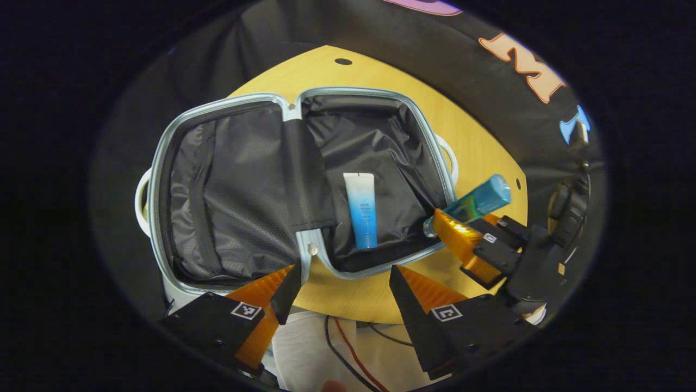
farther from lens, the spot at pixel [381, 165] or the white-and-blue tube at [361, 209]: The spot at pixel [381, 165]
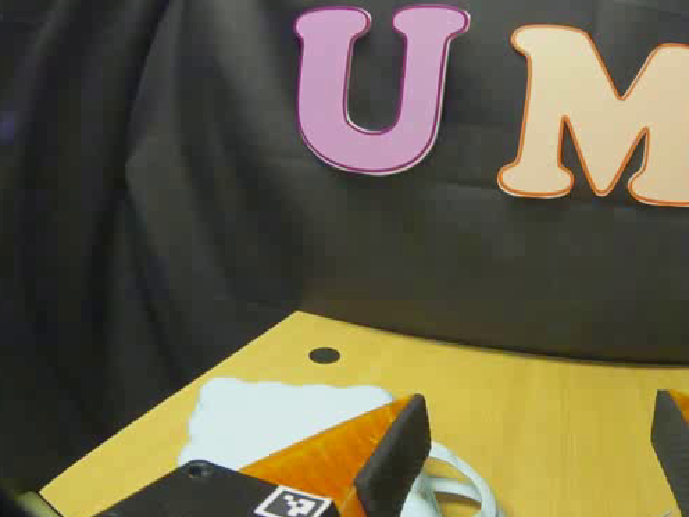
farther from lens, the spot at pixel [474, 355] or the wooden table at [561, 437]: The spot at pixel [474, 355]
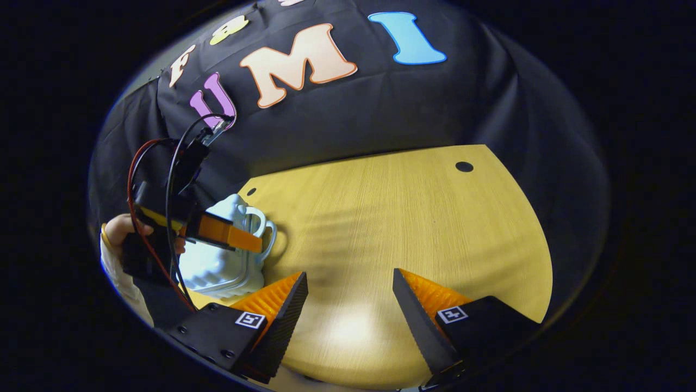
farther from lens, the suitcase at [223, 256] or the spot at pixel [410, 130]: The spot at pixel [410, 130]
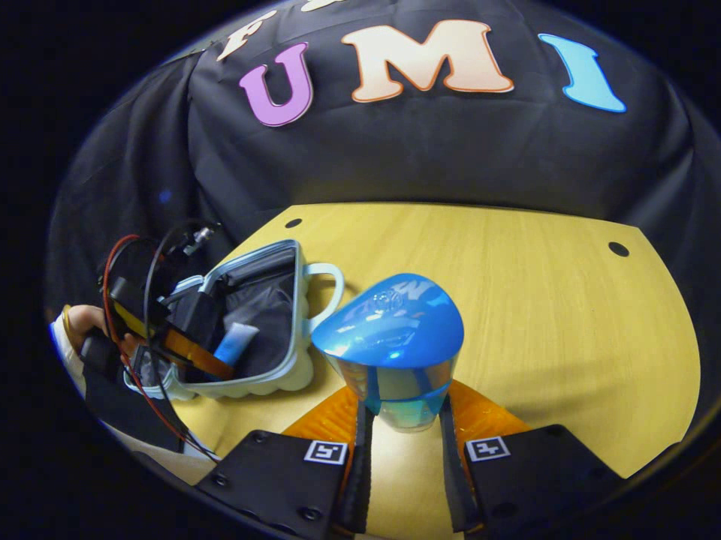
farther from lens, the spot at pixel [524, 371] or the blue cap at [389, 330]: The spot at pixel [524, 371]
